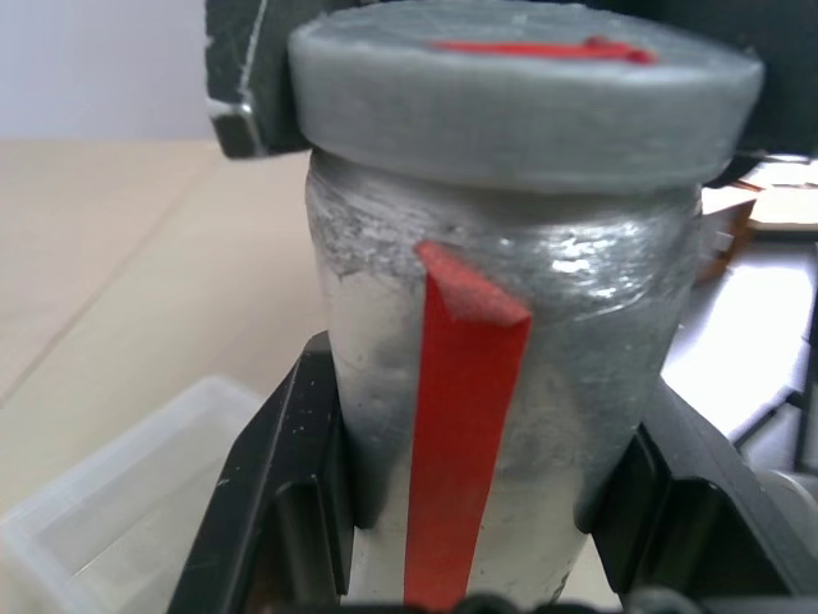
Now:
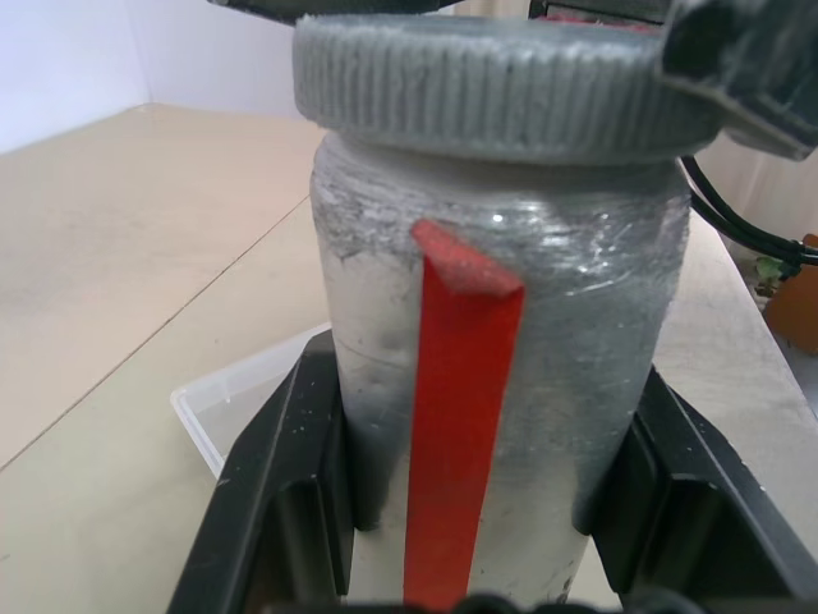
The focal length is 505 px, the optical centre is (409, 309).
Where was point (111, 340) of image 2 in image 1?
out of view
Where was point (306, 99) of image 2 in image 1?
moved
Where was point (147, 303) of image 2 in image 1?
out of view
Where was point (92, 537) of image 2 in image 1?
out of view
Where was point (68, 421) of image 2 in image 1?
out of view
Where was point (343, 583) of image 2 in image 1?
on the gripper
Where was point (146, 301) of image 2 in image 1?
out of view
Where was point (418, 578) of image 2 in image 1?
on the gripper
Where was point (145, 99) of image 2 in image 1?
out of view
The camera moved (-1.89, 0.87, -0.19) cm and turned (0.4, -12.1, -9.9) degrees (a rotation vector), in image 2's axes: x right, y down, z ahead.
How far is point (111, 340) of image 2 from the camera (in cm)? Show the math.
Match in image 1: out of view, so can't triangulate
Estimated depth ~ 29.5 cm
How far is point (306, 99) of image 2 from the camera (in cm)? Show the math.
Match in image 1: it moved, so can't triangulate
Estimated depth ~ 5.7 cm
